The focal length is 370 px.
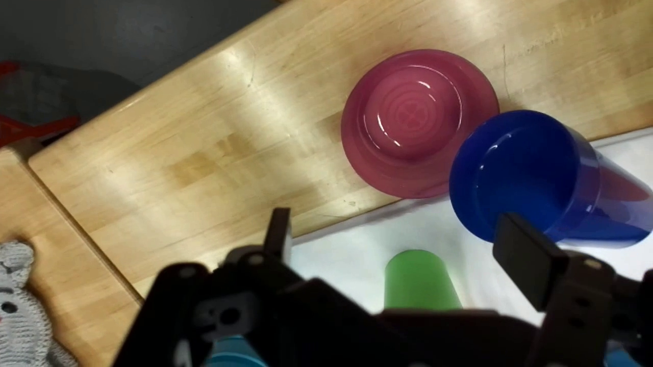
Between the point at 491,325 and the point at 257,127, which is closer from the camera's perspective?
the point at 491,325

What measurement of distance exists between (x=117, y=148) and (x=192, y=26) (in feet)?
3.311

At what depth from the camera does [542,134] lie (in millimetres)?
226

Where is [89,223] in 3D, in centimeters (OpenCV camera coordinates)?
(-26.8, 4.5, 42.2)

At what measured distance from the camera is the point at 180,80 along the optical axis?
13.66 inches

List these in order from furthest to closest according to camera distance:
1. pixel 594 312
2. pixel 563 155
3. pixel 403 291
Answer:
pixel 403 291 → pixel 563 155 → pixel 594 312

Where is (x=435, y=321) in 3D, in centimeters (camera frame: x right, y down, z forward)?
(2.6, 3.4, 9.1)

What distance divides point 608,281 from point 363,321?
7.6cm

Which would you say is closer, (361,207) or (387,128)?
(387,128)

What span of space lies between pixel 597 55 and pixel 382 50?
172 millimetres

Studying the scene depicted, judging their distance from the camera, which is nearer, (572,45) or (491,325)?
(491,325)

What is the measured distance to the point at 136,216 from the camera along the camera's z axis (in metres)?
0.412

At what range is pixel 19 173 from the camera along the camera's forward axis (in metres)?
0.399

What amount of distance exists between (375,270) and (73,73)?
1423mm

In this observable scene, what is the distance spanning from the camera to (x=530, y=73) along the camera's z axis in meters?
0.313

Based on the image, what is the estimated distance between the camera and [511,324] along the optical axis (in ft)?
0.297

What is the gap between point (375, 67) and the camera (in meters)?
0.295

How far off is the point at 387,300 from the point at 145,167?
27.8 cm

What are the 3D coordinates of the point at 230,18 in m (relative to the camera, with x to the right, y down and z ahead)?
(-0.311, -0.537, 1.214)

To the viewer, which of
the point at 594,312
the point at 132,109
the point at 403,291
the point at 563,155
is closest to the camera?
the point at 594,312

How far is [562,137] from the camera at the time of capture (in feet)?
0.712

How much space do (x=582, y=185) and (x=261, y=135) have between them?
261 mm

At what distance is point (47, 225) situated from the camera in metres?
0.427
